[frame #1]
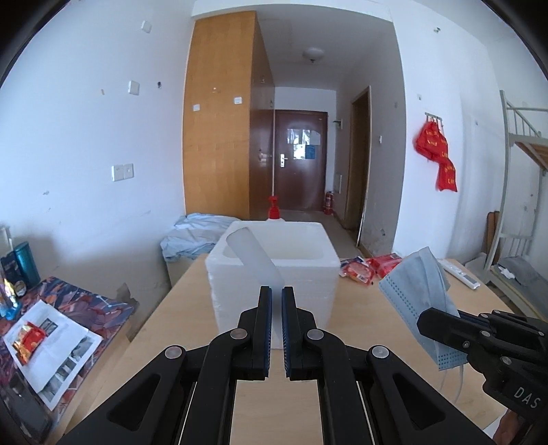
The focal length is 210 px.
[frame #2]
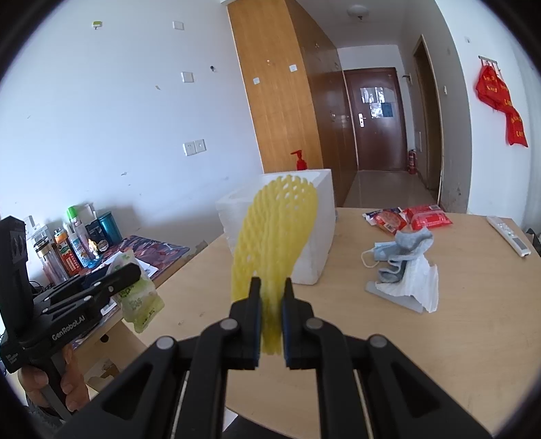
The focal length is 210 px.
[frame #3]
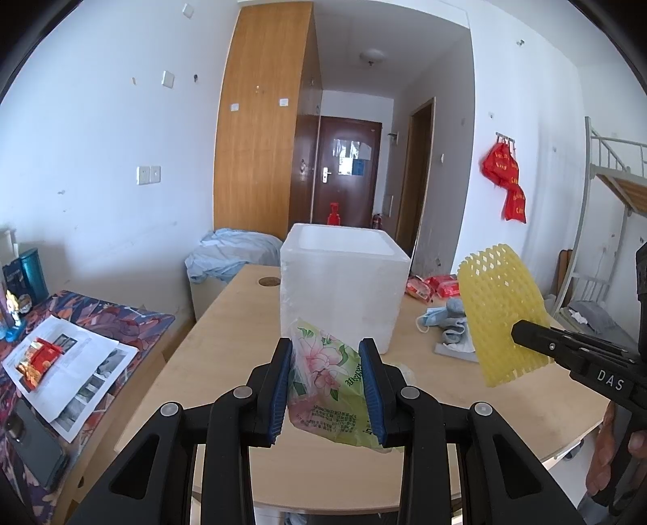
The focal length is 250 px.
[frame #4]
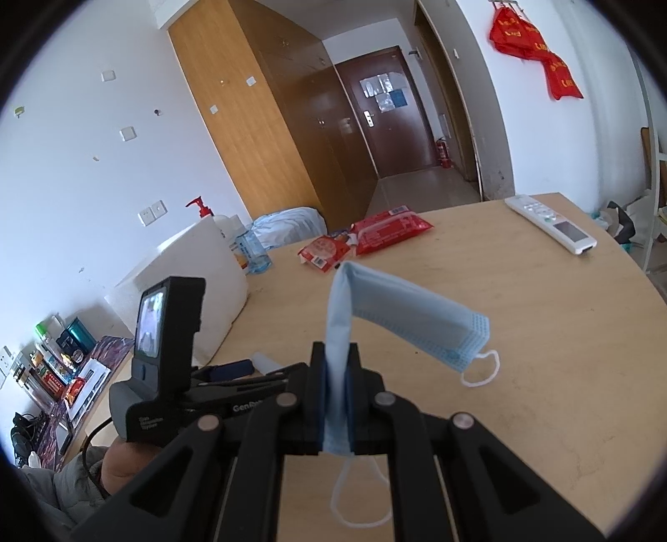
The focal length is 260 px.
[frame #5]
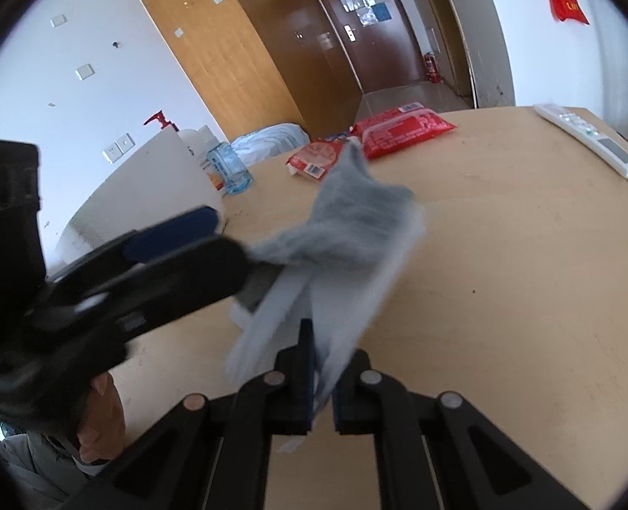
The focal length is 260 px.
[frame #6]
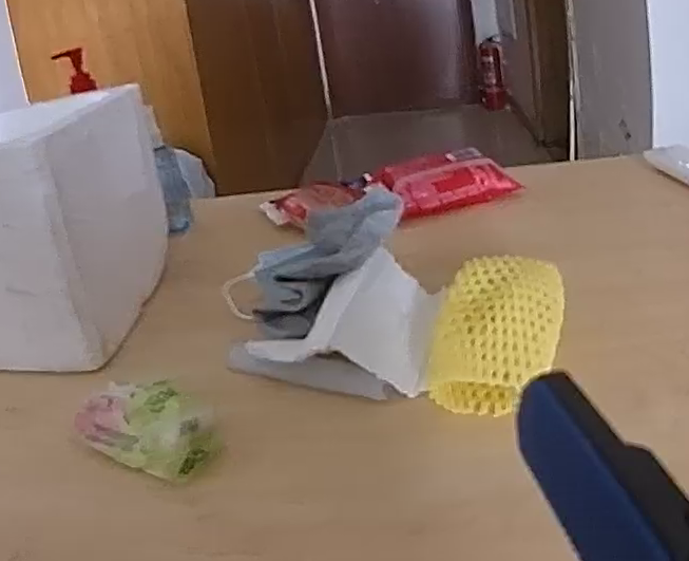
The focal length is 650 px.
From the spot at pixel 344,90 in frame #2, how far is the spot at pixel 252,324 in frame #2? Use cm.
401.1

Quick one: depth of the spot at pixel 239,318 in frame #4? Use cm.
38.9

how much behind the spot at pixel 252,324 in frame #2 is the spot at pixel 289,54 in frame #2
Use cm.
125.9

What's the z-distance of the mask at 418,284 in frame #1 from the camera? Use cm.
11.5

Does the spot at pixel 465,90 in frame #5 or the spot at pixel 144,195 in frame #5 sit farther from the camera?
spot at pixel 465,90 in frame #5

